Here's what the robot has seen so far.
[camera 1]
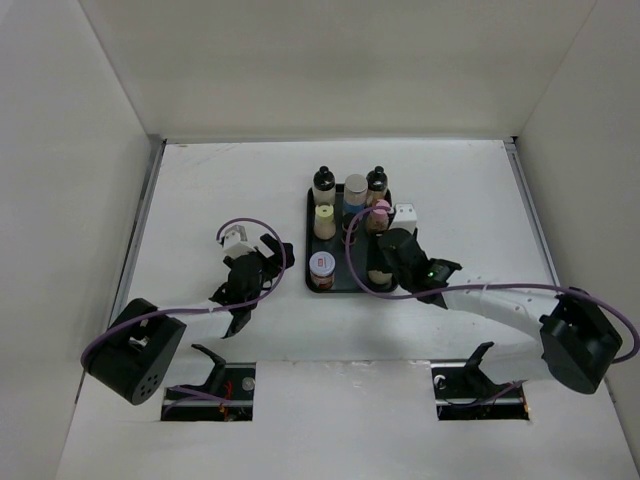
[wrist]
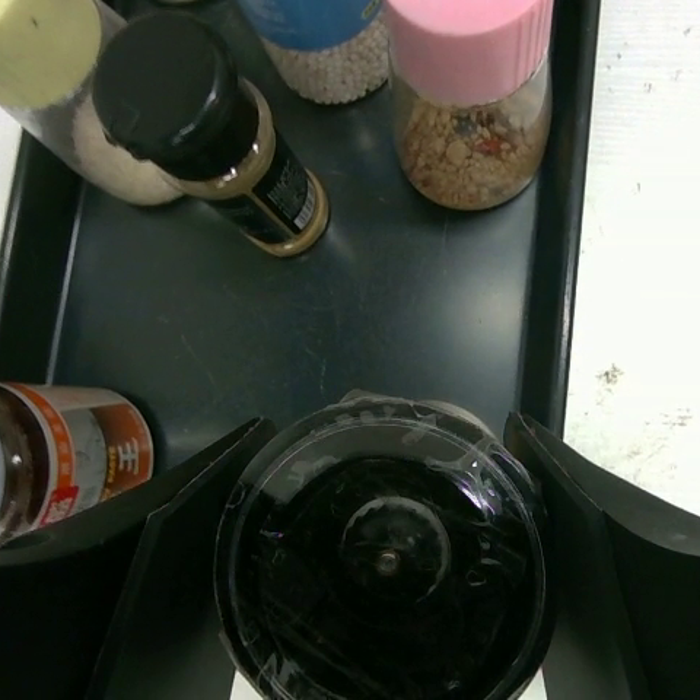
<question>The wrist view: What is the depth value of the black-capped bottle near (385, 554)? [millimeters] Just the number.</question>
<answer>91</answer>
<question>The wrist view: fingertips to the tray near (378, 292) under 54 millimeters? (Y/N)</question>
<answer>N.</answer>
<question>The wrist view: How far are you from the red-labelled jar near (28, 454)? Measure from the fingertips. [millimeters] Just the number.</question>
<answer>116</answer>
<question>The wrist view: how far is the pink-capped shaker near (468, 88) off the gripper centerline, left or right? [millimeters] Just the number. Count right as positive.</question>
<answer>+22</answer>
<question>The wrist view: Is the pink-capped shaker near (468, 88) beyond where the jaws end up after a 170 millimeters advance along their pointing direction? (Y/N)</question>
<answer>N.</answer>
